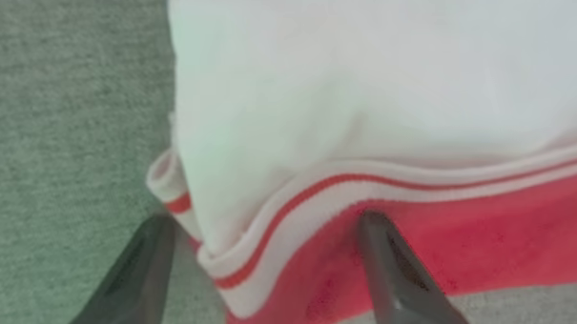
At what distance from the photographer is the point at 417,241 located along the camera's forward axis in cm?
11.9

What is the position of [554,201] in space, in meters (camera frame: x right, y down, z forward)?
(0.067, 0.010, 0.120)

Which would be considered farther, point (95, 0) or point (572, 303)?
point (572, 303)

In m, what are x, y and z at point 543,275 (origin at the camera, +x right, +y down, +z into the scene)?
(0.072, 0.032, 0.134)

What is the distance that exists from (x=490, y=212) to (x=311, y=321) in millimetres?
54

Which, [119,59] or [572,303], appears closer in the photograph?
[119,59]

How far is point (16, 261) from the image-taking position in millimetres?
107

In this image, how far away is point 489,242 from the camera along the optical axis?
0.407ft

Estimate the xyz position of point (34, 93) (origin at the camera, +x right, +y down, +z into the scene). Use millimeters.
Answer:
(-52, -14, 94)

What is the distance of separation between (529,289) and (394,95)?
87mm

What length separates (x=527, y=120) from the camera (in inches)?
4.15

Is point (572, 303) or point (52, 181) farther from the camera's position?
point (572, 303)

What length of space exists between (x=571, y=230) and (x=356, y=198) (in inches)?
2.53

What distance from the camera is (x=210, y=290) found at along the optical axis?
0.121 m

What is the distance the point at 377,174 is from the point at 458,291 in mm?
48

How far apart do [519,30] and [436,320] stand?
0.060m

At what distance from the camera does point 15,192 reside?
100mm

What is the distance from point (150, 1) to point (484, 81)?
70 millimetres

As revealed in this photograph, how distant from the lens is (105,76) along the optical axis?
0.313ft

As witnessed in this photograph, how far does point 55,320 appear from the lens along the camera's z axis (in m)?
0.115

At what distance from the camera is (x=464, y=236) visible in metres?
0.122
